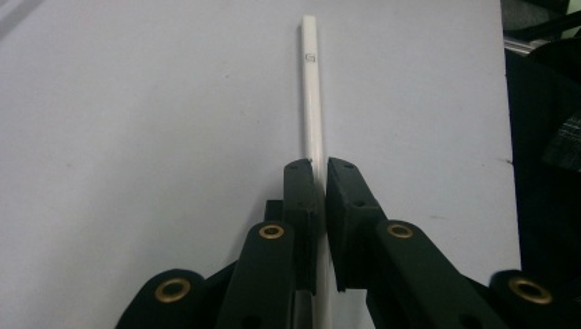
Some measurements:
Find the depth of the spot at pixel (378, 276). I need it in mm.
66 millimetres

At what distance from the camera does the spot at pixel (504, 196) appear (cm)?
11.7 centimetres

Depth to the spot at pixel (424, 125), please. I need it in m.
0.131 metres

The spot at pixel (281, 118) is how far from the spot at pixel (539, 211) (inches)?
7.9 inches

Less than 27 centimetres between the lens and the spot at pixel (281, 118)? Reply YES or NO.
YES

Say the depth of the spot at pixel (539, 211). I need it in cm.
20.7 centimetres

